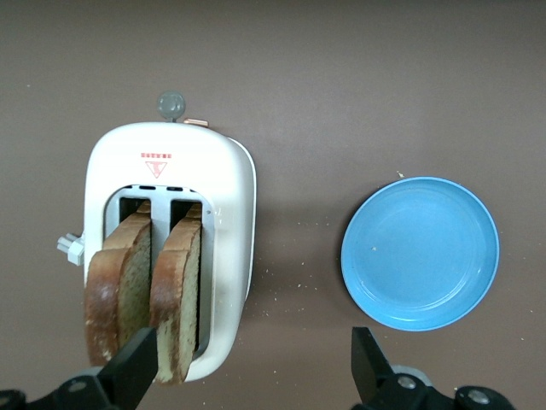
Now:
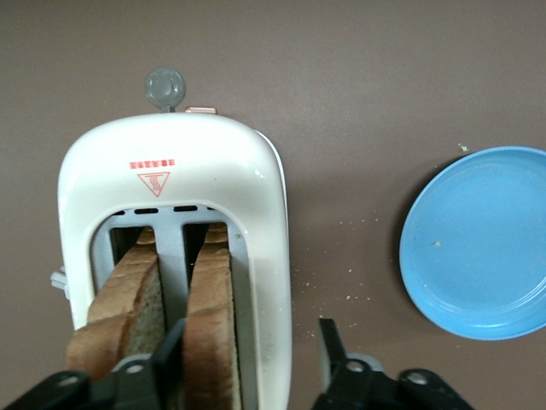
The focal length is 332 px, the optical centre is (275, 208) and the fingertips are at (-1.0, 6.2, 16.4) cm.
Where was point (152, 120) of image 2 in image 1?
[159, 126]
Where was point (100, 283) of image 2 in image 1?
[107, 234]
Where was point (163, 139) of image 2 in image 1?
[166, 140]
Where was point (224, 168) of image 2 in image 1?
[206, 165]
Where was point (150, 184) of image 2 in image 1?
[153, 169]
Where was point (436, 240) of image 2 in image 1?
[373, 246]
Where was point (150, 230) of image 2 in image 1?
[148, 203]
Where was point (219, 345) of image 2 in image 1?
[177, 268]
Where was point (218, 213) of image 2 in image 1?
[197, 195]
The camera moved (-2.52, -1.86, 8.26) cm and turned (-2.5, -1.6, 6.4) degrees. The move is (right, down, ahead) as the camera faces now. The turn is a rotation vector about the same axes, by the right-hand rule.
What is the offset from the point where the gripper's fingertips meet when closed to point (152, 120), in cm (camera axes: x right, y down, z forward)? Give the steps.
Match in image 1: (159, 126)
Lens distortion: small
Corrected for the turn = (159, 126) rotated by (2.5, 1.6, -6.4) degrees = (159, 124)
Shift in x = 159 - 152 = 7 px, too small to triangulate
Estimated depth ≈ 17.7 cm
Right of the camera = (x - centre x) · depth / focal length = (152 - 275) · 17.7 / 332 = -6.6 cm
Down from the camera = (y - centre y) · depth / focal length = (120 - 208) · 17.7 / 332 = -4.7 cm
Offset = (right, down, depth) - fingertips = (-6.6, -4.7, 17.7) - (-1.0, 6.2, 16.4) = (-5.6, -10.9, 1.3) cm
Would the fingertips close on that exact spot? no
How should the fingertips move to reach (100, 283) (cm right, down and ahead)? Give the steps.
Match in image 1: (107, 234)
Lens distortion: small
Corrected for the turn = (107, 234) rotated by (2.5, 1.6, -6.4) degrees = (122, 237)
Shift in y = 237 - 283 = -46 px
Pixels from centre = 237 - 208 = 29 px
Depth = (focal length · move down - pixels from centre · move ahead) / shift = (332 · (-1.86) - 29 · 8.26) / (-46) = (-617.52 - 239.54) / (-46) = -857.06 / (-46) = 18.6 cm
Right of the camera = (x - centre x) · depth / focal length = (100 - 275) · 18.6 / 332 = -9.8 cm
Down from the camera = (y - centre y) · depth / focal length = (283 - 208) · 18.6 / 332 = 4.2 cm
Offset = (right, down, depth) - fingertips = (-9.8, 4.2, 18.6) - (-1.0, 6.2, 16.4) = (-8.8, -2.0, 2.2) cm
Would the fingertips close on that exact spot? no
